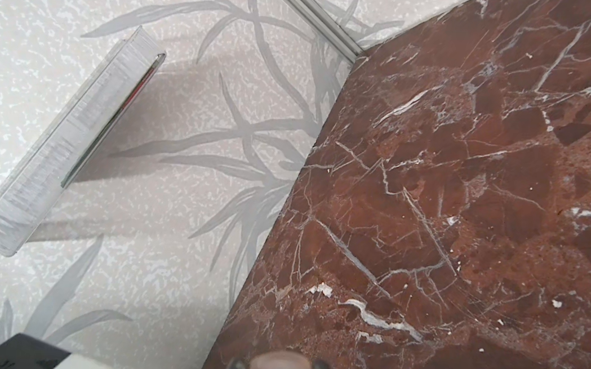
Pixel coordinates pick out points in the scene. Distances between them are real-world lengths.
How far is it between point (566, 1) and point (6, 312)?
0.849 metres

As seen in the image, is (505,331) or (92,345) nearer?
(505,331)

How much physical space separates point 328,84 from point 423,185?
450mm

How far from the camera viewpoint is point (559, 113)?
37.2 cm

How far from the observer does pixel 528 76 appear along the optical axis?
42.5 centimetres

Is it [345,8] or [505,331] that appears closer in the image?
[505,331]

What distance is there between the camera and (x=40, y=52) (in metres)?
0.582

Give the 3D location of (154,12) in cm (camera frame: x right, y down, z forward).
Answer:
(-26.3, -29.8, 66.9)

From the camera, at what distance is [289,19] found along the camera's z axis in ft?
2.645

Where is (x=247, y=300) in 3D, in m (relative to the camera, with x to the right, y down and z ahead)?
(-0.083, 0.180, 0.645)

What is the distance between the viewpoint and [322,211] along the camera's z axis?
607mm

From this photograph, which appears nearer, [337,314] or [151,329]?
[337,314]

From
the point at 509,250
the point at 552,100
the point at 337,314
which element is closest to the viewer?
the point at 509,250

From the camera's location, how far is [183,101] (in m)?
0.697

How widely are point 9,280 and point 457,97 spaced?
697 millimetres

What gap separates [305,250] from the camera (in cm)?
58.4

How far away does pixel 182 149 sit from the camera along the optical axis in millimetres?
698

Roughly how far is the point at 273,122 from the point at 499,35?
430 millimetres

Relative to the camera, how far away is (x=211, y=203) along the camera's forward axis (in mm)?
726

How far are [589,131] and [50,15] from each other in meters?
0.734

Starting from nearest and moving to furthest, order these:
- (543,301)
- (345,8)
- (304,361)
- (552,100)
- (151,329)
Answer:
(304,361) → (543,301) → (552,100) → (151,329) → (345,8)

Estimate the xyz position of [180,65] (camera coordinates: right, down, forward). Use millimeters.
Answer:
(-220, -211, 693)

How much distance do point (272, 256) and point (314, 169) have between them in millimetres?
165
